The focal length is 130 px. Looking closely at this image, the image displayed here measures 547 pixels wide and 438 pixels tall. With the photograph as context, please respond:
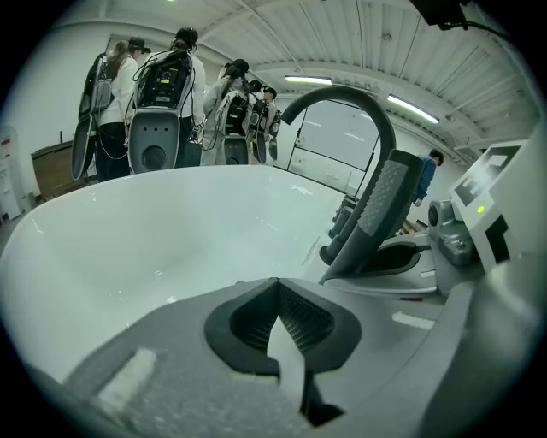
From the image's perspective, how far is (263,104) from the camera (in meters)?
1.285

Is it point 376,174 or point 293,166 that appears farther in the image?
point 293,166

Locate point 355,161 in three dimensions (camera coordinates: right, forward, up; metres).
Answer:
(1.183, 1.643, 0.818)

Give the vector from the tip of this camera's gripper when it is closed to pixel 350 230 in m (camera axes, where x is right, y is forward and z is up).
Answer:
(0.120, 0.092, 0.030)

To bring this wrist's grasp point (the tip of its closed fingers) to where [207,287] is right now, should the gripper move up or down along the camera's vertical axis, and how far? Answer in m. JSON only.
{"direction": "down", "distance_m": 0.290}

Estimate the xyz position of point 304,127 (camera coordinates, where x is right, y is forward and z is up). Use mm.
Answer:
(451, 1754, 1398)

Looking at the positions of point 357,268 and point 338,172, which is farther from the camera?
point 338,172

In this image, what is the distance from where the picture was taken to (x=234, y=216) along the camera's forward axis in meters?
0.835

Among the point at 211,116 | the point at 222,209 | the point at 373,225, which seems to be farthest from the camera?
the point at 211,116

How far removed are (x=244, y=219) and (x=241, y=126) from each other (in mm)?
948

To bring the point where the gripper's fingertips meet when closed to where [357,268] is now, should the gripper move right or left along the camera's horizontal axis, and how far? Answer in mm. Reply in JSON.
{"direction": "right", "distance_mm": 70}

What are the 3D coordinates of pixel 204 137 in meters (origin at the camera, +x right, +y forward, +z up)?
(-0.698, 1.060, 0.781)

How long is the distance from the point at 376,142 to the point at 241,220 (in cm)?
207.7

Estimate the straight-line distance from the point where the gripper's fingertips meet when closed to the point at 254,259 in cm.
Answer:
67.9

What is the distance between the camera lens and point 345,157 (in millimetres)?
1690

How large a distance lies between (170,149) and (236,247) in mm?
753

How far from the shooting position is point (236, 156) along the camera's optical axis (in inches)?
47.68

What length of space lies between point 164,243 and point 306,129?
7.191ft

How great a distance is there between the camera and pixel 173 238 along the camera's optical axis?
0.532 meters

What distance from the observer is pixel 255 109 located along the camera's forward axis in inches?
50.28

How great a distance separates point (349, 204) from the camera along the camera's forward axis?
34.5cm

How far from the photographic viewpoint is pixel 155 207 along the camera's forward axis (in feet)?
1.454

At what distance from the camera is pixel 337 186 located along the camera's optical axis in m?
3.346

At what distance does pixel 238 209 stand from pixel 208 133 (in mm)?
858

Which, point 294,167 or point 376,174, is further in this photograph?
point 294,167

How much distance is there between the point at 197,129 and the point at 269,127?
1171 millimetres

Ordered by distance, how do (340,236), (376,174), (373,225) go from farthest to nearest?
1. (340,236)
2. (376,174)
3. (373,225)
